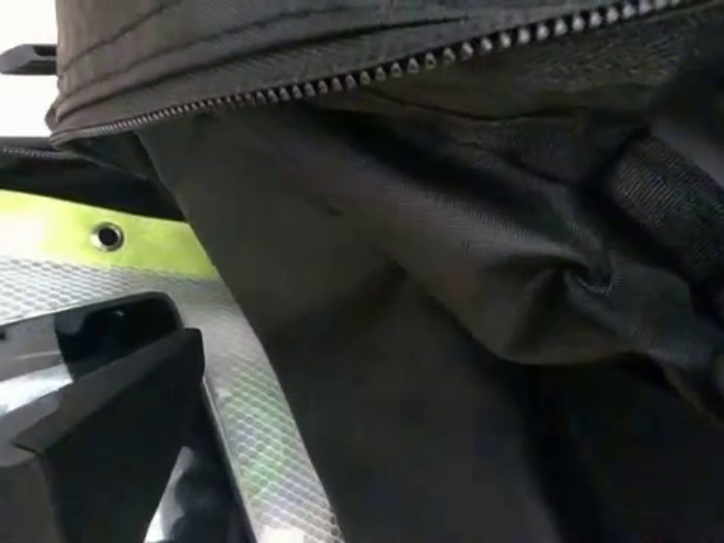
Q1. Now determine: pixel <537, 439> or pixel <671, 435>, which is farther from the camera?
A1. pixel <537, 439>

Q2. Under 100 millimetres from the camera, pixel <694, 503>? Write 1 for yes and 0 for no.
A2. 1

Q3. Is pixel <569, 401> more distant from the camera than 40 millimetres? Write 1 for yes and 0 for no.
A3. 1

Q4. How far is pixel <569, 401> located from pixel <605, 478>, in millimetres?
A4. about 15 millimetres

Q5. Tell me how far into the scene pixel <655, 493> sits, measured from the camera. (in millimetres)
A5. about 81 millimetres

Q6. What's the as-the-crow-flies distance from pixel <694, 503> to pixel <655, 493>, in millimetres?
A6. about 8 millimetres

